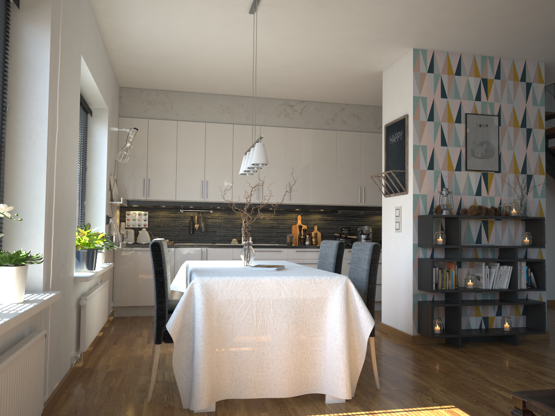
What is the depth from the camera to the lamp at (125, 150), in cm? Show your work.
Opposite edges: (128, 128), (126, 163)
True size across the view ≈ 36.7 cm
Size in the image = √((128 − 126)² + (163 − 128)²) = 35 px
Focal length ≈ 480 px
Distance from the camera = focal length × true size ÷ size in the image = 480 × 36.7 ÷ 35 = 503.3 cm
